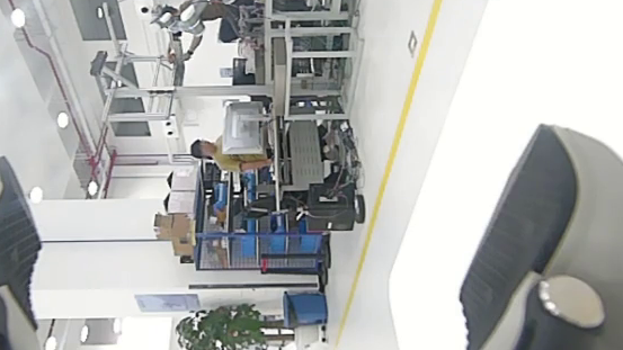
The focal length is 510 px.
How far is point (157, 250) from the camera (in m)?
5.909
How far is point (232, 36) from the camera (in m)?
4.776
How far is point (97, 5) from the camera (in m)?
7.051
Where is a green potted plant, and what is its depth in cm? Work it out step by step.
Pixel: (219, 330)
Edges: (179, 340), (261, 319)
Span in pixels = √((261 − 179)² + (340 − 319)²) = 85 px
True span ≈ 107.9 cm
Depth = focal length × true span / span in pixels = 510 × 107.9 / 85 = 647.4 cm
